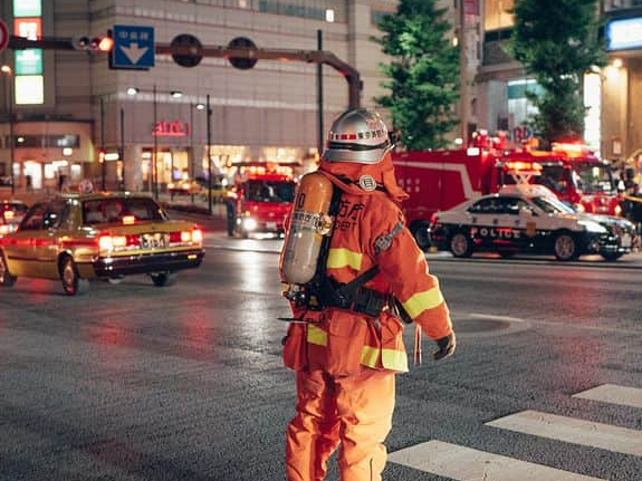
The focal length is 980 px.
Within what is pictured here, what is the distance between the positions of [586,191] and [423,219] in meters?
4.68

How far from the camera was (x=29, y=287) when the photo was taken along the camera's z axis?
17065mm

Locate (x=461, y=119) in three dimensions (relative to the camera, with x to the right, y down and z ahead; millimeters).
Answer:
(7056, -6048, 48953)

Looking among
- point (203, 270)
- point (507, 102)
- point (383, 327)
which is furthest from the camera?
point (507, 102)

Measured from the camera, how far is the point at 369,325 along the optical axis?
4.38 m

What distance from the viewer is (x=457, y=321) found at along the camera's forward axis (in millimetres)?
11239

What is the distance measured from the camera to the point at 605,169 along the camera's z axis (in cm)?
2653

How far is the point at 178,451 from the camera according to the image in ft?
20.1

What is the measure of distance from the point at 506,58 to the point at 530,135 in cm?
597

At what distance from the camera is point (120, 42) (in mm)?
26004

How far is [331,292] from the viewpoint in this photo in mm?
4449

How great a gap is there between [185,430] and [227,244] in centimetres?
2299

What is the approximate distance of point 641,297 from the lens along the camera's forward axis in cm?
1309

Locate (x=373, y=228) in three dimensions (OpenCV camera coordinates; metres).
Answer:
(0.24, -0.06, 4.41)

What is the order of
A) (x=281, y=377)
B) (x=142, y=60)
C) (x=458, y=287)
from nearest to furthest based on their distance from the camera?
(x=281, y=377), (x=458, y=287), (x=142, y=60)

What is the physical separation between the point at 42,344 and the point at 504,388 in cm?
531

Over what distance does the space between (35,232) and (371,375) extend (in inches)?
505

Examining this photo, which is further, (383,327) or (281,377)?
(281,377)

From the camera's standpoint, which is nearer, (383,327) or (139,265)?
(383,327)

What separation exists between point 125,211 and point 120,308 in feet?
10.4

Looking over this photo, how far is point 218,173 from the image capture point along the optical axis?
7903 cm

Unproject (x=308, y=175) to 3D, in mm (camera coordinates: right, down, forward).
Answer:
(-55, -299, 4549)

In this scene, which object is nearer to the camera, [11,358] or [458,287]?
[11,358]
